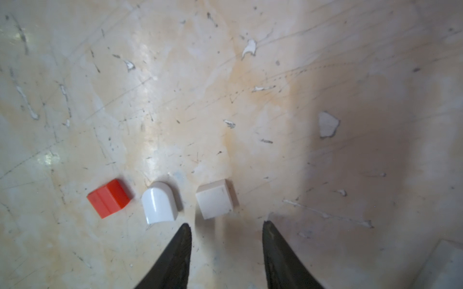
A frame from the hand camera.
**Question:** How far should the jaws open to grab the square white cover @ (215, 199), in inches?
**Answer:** Just about 0.7 in.

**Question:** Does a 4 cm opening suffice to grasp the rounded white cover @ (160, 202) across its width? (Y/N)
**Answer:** Y.

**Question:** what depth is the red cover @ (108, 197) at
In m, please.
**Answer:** Roughly 0.093 m from the viewpoint.

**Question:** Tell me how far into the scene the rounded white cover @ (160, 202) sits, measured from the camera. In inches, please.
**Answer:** Estimated at 3.7 in.

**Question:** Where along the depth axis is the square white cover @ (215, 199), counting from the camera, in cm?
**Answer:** Close to 9.1 cm.

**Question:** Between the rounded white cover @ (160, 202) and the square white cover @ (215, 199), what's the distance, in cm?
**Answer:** Just about 3.2 cm.

